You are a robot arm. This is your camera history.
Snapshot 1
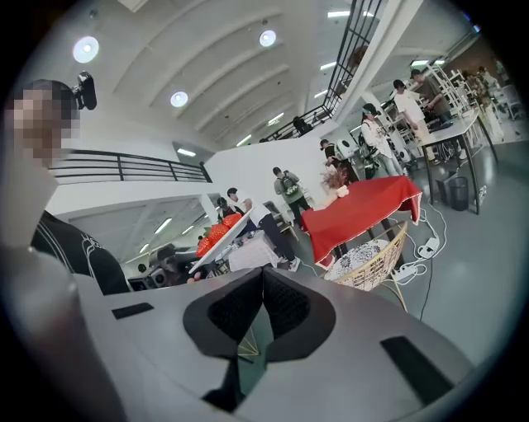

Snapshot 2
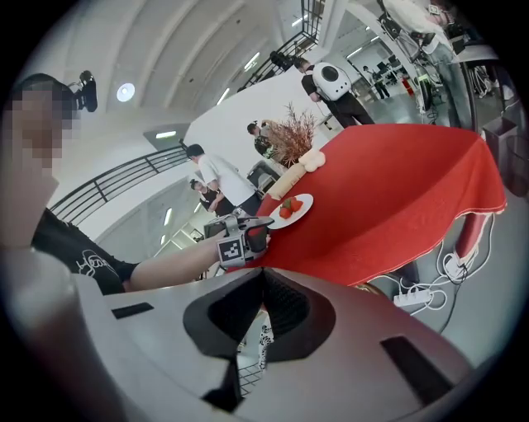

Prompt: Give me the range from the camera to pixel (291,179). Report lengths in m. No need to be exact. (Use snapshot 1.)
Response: 2.8m.

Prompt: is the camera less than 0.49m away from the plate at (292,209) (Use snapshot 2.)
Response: Yep.

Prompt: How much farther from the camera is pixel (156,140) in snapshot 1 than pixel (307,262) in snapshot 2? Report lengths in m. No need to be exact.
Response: 2.6m.

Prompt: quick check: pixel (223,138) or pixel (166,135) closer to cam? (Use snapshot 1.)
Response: Pixel (166,135).

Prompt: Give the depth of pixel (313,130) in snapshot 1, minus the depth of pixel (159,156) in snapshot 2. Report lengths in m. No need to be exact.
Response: 1.6m.

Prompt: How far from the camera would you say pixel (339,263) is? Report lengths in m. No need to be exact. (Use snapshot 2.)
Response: 0.2m.

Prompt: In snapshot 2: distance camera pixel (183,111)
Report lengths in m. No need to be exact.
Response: 4.0m.

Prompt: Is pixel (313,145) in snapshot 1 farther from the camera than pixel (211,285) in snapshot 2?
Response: Yep.

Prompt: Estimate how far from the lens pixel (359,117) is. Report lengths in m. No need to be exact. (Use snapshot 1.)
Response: 3.5m.

